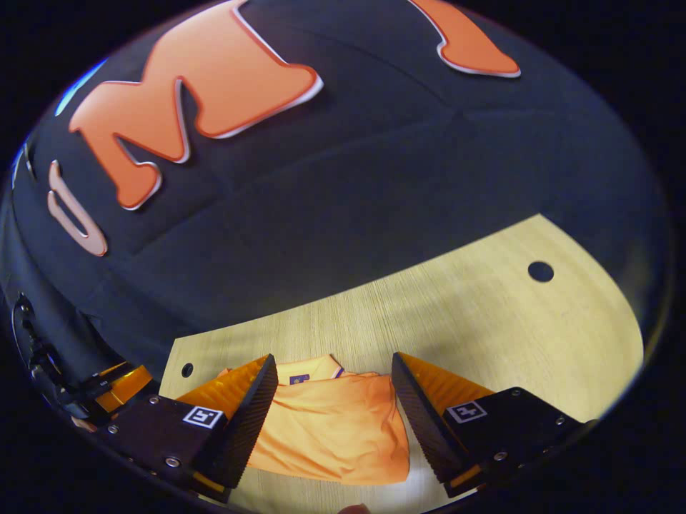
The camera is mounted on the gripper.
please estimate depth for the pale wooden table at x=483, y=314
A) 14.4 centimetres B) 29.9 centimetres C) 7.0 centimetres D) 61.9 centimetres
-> B) 29.9 centimetres
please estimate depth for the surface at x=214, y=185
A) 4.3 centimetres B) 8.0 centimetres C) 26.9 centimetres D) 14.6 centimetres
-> C) 26.9 centimetres
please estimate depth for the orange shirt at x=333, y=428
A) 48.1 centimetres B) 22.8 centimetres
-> B) 22.8 centimetres
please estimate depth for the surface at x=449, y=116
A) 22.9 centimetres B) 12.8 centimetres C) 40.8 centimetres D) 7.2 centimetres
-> A) 22.9 centimetres
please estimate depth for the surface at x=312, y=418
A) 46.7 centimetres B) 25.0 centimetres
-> B) 25.0 centimetres
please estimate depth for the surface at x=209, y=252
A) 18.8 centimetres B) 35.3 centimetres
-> B) 35.3 centimetres
